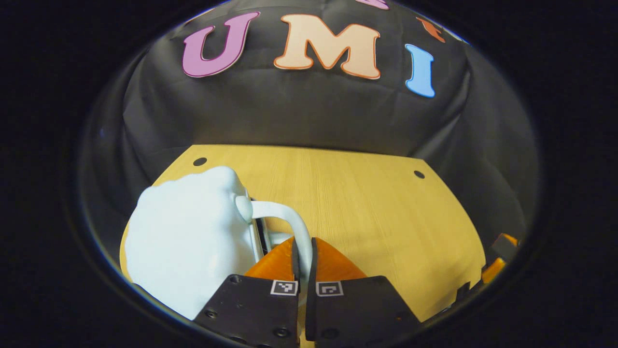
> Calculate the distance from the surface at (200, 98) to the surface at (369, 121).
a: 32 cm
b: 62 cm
b
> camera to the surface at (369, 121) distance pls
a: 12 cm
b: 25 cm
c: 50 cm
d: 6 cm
c
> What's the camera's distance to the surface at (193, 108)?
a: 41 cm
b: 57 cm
a
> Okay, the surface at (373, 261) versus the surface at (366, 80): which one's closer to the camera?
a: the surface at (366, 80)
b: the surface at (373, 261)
b
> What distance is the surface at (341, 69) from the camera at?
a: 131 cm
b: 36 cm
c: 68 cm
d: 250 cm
b
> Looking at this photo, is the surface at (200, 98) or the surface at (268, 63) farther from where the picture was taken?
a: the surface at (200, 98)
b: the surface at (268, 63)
a
